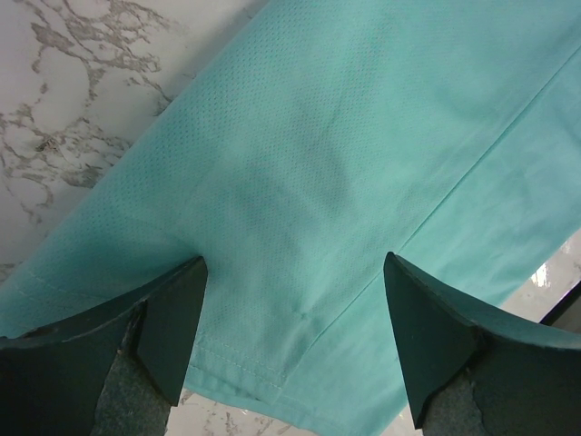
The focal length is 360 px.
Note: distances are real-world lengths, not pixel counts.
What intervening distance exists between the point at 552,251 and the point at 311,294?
0.868 ft

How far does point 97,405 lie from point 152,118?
3.42 inches

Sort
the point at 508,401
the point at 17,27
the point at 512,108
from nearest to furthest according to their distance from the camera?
1. the point at 508,401
2. the point at 17,27
3. the point at 512,108

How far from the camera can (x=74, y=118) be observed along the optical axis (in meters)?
0.11

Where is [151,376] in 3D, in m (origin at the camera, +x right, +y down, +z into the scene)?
(-0.039, 0.042, 0.095)

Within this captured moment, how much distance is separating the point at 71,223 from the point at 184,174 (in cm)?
4.0

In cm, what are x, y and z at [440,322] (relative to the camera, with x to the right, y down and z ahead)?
(3.7, 2.6, 9.1)

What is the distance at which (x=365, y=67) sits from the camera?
146 mm

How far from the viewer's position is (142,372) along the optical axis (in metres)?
0.09

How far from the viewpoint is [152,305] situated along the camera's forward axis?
0.314ft

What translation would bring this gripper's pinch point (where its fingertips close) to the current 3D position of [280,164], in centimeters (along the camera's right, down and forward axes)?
(-0.4, -4.1, -0.3)

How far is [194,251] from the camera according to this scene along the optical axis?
145mm

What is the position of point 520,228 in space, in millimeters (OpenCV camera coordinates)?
(176, 7, 275)

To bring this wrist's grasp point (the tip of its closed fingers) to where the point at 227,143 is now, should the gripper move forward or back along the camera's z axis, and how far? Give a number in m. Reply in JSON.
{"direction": "back", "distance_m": 0.018}

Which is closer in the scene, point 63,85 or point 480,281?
point 63,85

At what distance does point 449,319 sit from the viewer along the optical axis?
0.09 meters

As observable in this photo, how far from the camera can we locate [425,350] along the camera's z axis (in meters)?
0.10

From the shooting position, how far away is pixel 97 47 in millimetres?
104

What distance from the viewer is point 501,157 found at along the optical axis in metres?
0.22

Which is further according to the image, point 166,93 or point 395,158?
point 395,158

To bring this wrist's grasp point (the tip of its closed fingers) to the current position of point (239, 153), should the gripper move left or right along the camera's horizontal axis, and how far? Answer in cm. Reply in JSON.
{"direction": "left", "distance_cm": 2.0}

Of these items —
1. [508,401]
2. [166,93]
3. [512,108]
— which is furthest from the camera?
[512,108]

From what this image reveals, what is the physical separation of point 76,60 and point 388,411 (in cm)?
33.1

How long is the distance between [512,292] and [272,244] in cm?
26.7

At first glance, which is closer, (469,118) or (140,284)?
(140,284)

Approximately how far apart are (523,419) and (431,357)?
0.114 feet

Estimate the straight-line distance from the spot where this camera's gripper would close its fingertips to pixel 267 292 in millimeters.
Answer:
33
